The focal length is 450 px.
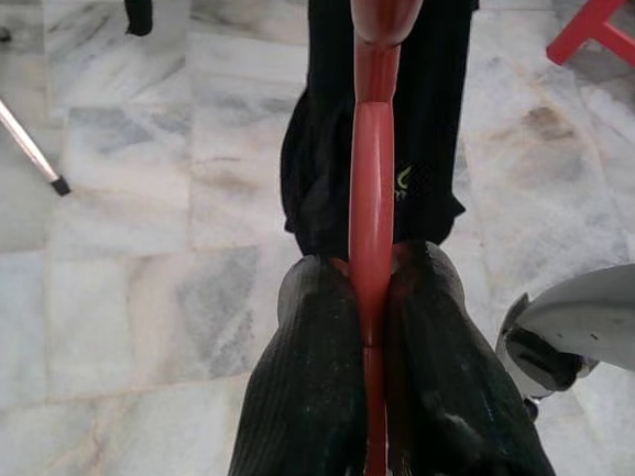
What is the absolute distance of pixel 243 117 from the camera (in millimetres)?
954

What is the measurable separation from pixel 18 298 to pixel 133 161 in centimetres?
32.7

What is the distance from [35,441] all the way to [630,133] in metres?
1.352

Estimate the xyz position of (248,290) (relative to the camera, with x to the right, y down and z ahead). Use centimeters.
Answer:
(-12.8, 9.9, 82.7)

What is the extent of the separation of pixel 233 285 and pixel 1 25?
0.787m

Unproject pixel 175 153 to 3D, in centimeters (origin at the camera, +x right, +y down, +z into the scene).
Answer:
(-28.9, -17.2, 91.4)

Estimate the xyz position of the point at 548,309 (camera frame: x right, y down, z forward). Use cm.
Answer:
(20.4, 6.3, 38.0)

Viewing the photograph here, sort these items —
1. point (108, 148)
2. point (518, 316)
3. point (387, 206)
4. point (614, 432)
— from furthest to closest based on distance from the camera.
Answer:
point (108, 148) > point (614, 432) > point (518, 316) > point (387, 206)

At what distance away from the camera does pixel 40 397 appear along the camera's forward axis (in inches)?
29.02

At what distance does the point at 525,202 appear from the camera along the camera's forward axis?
0.932 metres

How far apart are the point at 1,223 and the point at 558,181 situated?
1.136 meters

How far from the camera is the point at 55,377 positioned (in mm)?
750

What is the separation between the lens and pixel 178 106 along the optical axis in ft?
3.132

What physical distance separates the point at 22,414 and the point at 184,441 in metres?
0.264

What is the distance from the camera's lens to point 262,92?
979 millimetres

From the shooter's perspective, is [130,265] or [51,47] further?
[51,47]

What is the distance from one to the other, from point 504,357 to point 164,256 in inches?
24.48

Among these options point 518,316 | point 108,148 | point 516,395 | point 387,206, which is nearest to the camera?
point 516,395

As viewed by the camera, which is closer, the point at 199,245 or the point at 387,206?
the point at 387,206

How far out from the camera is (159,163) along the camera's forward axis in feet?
2.966

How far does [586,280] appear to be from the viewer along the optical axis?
0.356 meters

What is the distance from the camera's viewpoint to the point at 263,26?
1045 mm

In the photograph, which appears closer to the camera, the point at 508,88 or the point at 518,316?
the point at 518,316
